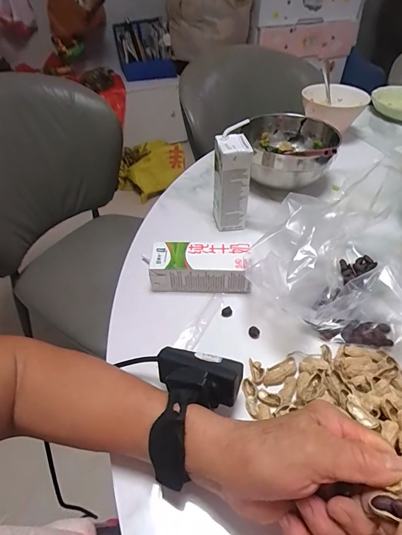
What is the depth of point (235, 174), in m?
0.441
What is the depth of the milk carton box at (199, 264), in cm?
40.8
